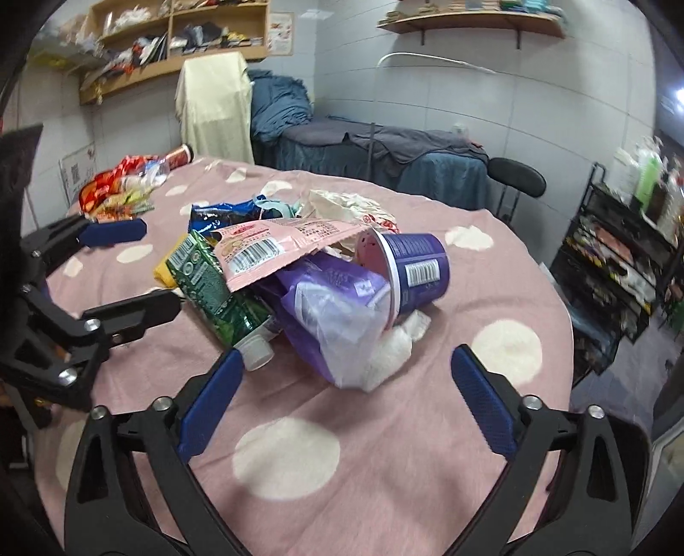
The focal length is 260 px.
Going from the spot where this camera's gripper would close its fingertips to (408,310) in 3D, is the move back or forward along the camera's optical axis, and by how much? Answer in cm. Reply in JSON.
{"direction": "forward", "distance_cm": 7.2}

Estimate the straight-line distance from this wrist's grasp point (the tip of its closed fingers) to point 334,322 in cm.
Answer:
1.7

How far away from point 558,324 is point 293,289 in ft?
0.863

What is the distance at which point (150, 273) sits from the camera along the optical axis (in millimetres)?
282

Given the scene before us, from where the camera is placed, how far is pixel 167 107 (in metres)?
1.348

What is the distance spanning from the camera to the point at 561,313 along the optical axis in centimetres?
22.7

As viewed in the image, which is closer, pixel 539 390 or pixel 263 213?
pixel 539 390

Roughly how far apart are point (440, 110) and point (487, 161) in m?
0.510

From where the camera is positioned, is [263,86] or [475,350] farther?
[263,86]

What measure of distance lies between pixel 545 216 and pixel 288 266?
4.266 feet

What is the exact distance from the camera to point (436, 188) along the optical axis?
0.919 m

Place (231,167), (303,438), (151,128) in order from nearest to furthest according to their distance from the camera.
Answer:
(303,438), (231,167), (151,128)

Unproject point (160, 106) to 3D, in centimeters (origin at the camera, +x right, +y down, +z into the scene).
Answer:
(-142.0, -129.2, 129.8)

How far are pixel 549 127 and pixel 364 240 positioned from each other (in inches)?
49.21

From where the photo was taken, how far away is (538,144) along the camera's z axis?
0.872 metres

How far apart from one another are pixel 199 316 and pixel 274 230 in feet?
0.357

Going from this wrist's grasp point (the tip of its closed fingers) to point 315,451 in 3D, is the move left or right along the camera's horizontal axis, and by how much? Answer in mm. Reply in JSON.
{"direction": "left", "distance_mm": 20}

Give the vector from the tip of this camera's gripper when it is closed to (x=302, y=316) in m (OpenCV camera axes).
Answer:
(-0.024, -0.016, 0.006)

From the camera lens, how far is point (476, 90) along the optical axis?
40.49 inches

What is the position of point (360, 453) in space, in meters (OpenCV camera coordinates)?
(0.008, 0.106, 0.131)

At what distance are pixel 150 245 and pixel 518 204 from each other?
1436mm

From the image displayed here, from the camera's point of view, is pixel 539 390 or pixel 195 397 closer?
pixel 195 397

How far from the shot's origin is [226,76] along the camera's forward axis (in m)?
1.136

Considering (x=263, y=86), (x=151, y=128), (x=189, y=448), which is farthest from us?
(x=263, y=86)

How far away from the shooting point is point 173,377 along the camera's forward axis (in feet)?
0.518

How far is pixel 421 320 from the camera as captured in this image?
0.205 m

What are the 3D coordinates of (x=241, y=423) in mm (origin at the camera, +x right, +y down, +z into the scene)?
(-73, 102, 152)
